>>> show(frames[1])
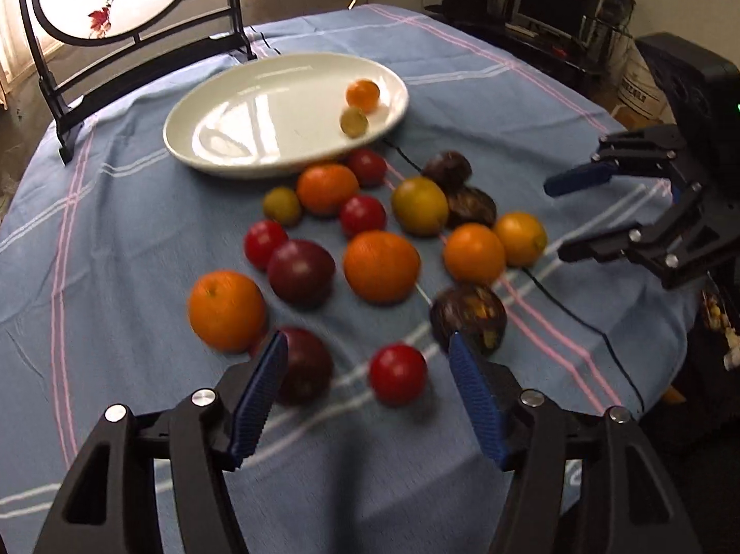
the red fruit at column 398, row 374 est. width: 2.9 centimetres
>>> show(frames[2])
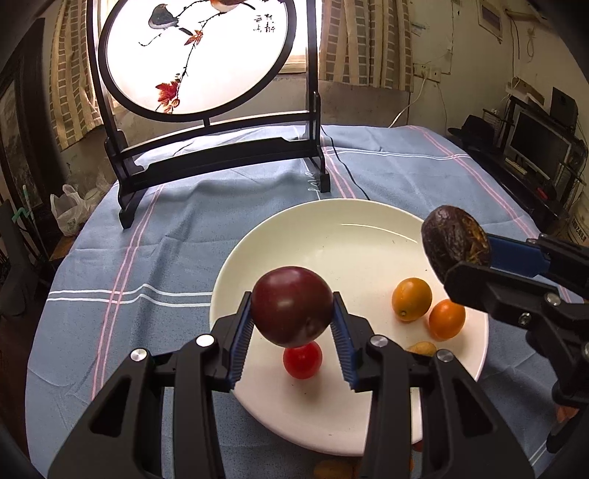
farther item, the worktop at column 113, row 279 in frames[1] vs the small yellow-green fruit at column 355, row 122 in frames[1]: The small yellow-green fruit
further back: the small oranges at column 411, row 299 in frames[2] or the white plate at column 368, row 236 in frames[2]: The white plate
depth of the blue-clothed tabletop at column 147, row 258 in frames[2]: 25.0 centimetres
